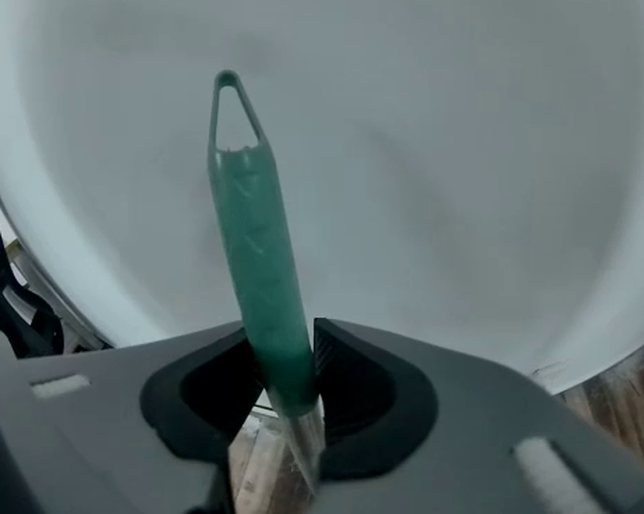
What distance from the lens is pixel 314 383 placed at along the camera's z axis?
9.8 centimetres

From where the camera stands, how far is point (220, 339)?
0.253 feet

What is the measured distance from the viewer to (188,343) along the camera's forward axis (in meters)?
0.070

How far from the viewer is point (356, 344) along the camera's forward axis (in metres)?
0.080

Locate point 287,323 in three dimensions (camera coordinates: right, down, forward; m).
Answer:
(-0.012, 0.025, 0.079)

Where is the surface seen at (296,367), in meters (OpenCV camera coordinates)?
(-0.010, 0.048, 0.088)

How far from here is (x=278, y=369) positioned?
86 mm

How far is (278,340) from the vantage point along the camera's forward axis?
0.080 m

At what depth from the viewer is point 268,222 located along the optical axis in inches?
2.43

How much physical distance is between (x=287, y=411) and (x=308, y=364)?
0.114 ft

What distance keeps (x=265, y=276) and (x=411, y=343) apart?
2.36 inches

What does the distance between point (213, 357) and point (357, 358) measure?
0.050 m

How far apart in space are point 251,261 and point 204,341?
0.134 feet

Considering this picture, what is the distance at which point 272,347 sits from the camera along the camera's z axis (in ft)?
0.267

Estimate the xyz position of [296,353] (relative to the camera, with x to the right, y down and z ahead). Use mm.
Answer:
(-10, 40, 86)

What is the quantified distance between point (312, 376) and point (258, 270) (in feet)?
0.205

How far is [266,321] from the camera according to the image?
7.5 centimetres
